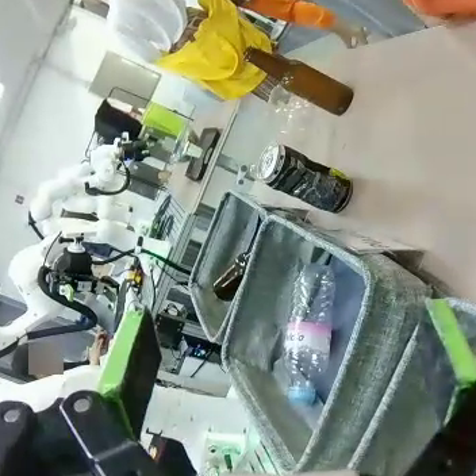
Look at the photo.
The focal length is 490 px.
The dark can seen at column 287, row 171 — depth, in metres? Around 0.640 m.
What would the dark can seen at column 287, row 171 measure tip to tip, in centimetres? About 13.6 cm.
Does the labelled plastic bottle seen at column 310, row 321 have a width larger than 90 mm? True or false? False
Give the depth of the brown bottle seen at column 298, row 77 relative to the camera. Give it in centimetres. Looks like 77.9 cm.
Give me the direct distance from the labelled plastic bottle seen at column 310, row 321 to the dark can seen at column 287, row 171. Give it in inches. I get 7.7 in.
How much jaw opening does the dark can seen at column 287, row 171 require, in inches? That'd be about 2.1 in.
